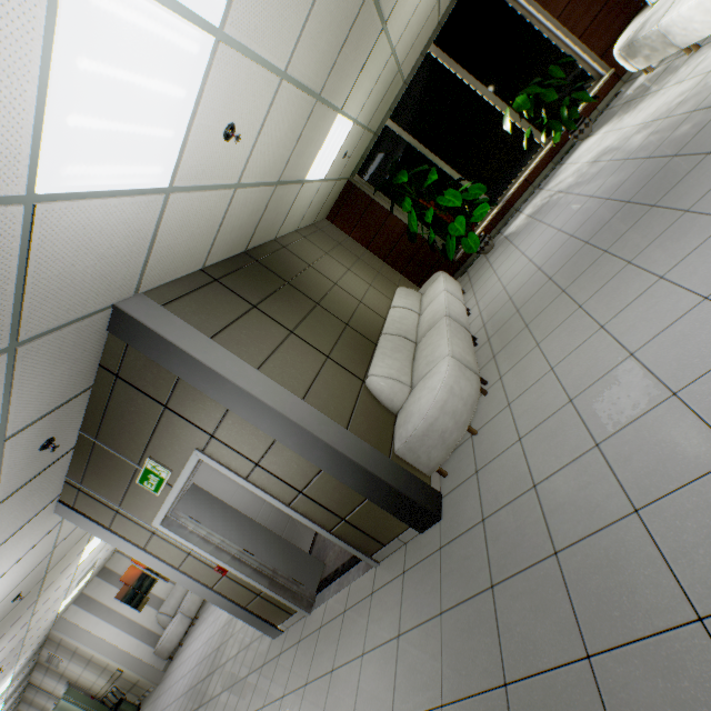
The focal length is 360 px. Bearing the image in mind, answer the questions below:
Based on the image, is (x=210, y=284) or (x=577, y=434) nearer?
(x=577, y=434)

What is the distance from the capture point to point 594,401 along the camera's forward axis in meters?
2.46

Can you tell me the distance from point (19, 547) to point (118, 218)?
4383mm

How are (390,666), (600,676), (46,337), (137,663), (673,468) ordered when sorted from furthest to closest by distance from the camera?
(137,663) → (390,666) → (46,337) → (673,468) → (600,676)

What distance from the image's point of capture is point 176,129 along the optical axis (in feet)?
7.36

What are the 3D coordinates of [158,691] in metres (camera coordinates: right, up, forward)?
(-5.23, -8.91, 9.42)

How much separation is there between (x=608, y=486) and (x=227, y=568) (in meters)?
4.10

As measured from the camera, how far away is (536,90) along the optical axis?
5.87 meters

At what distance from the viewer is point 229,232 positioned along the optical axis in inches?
155

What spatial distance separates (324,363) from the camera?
3.95m

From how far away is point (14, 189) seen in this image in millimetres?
1591

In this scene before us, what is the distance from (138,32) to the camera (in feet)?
5.41

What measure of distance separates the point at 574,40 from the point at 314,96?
549 centimetres

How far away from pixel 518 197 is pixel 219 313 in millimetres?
6674

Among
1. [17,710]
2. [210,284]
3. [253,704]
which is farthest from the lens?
[17,710]

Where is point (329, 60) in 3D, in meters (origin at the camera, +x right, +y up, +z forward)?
(-0.26, 2.92, 3.52)

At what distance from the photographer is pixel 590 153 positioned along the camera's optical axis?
18.2ft

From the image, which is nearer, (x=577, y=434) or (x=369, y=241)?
(x=577, y=434)

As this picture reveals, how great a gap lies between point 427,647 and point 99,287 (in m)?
3.40

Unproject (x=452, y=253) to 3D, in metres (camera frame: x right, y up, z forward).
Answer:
(1.88, 1.96, 6.86)

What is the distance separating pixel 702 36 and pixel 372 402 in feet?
18.7

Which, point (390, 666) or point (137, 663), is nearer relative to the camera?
point (390, 666)

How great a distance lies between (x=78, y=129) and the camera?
168 centimetres
